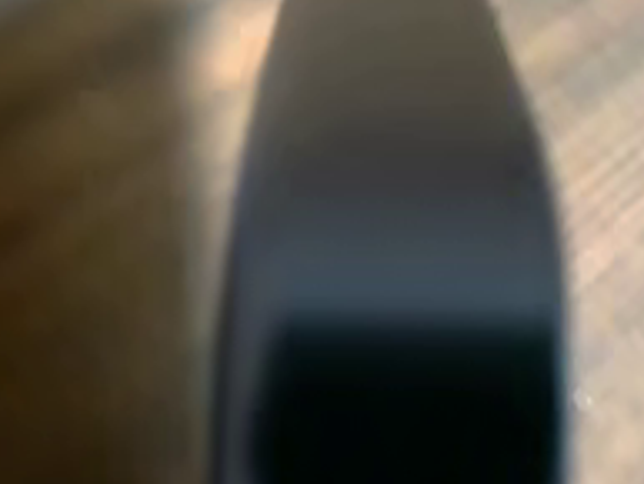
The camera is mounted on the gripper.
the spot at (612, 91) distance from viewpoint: 17.1 cm
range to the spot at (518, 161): 5.0 cm
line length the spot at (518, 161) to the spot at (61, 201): 6.5 cm
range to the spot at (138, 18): 10.8 cm
